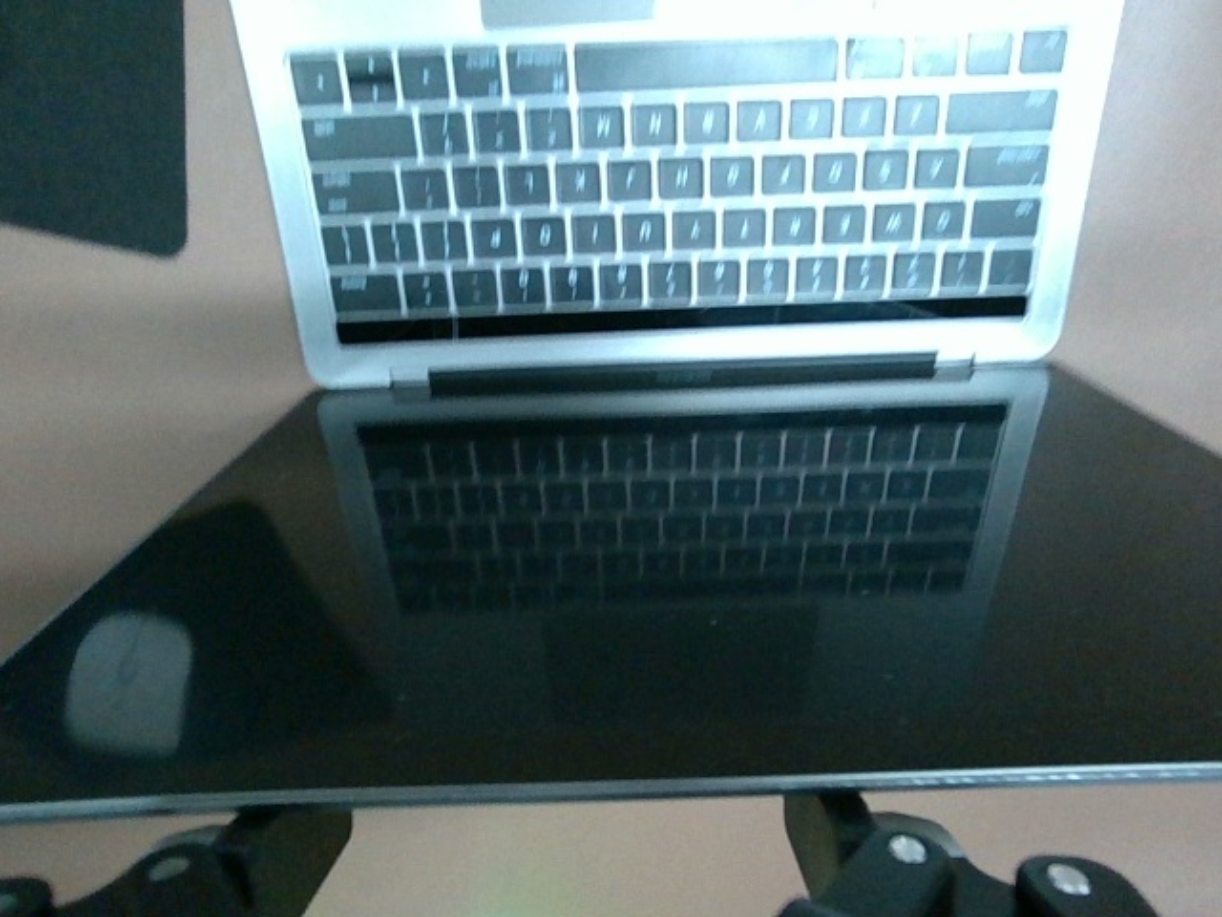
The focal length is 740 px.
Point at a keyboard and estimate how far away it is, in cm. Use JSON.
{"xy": [516, 190], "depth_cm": 27.1}
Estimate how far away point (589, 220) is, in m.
0.28
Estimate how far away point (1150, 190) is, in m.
0.28
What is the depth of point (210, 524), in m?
0.20
